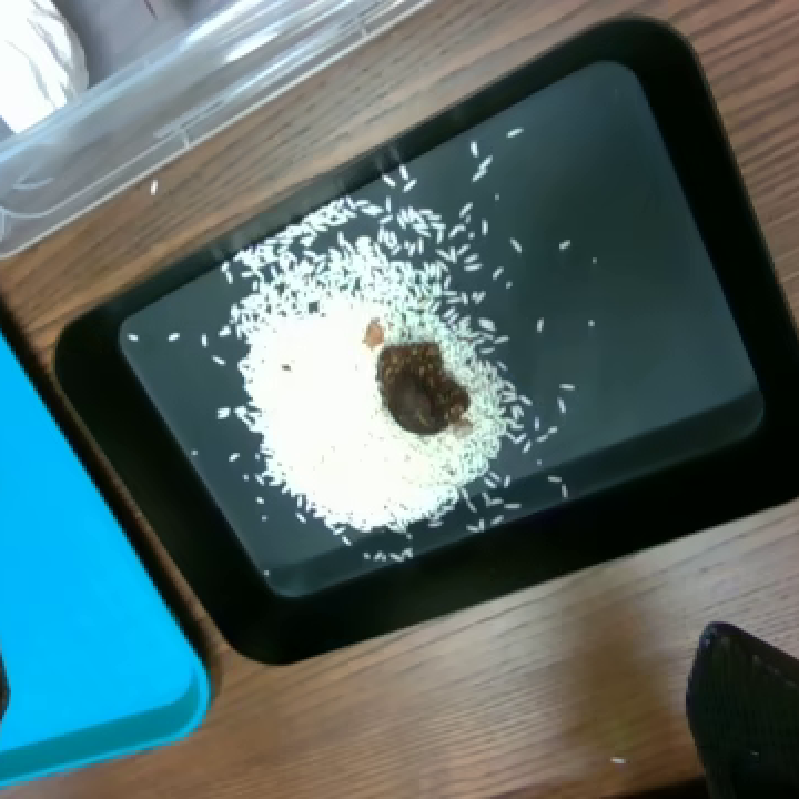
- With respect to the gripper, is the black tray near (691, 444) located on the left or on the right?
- For the black tray, it's right.
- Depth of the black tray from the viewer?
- About 30.9 centimetres.
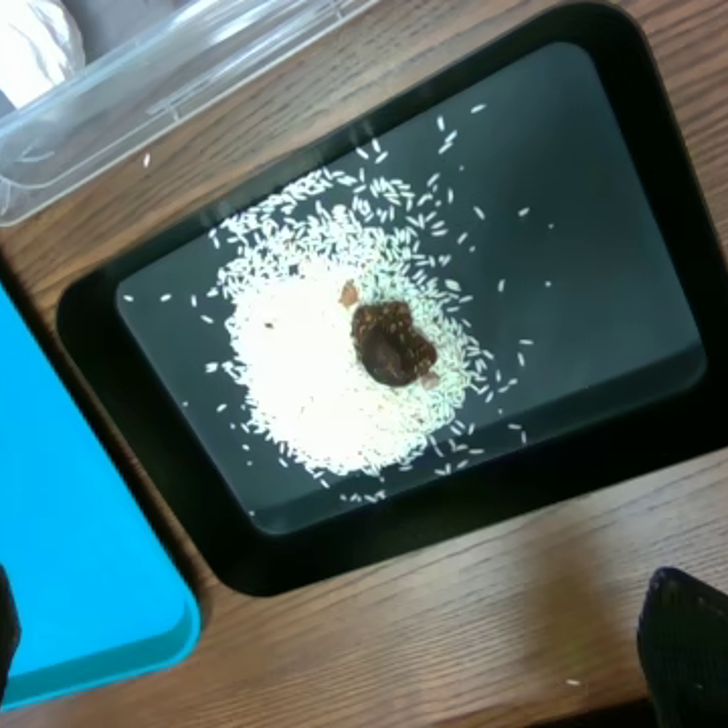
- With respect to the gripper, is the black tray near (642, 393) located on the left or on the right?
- For the black tray, it's right.
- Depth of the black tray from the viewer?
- About 30.7 centimetres.
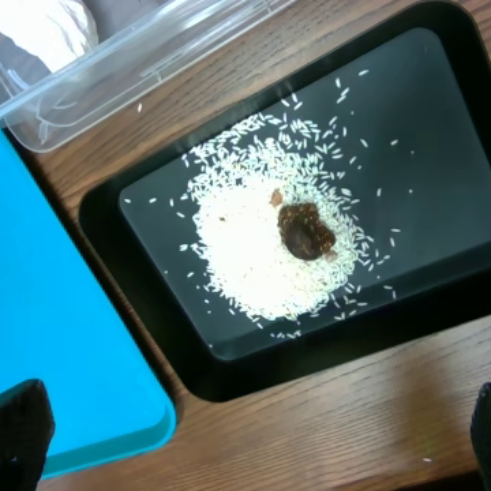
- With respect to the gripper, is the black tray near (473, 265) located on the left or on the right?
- For the black tray, it's right.
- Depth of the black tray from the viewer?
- About 30.7 centimetres.
